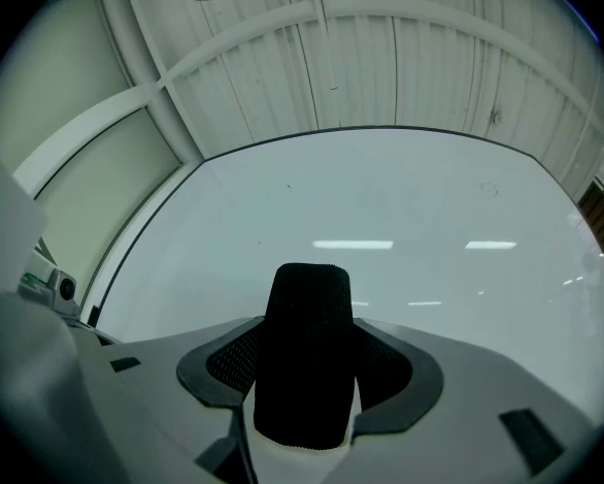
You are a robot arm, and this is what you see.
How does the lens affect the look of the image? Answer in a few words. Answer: Wide-angle fisheye distortion with dark corners.
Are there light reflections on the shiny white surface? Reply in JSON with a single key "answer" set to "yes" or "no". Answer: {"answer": "yes"}
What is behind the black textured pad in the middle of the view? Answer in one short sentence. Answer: A large glossy white board is behind the black pad.
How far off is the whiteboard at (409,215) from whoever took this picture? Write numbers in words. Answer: Eighteen centimetres
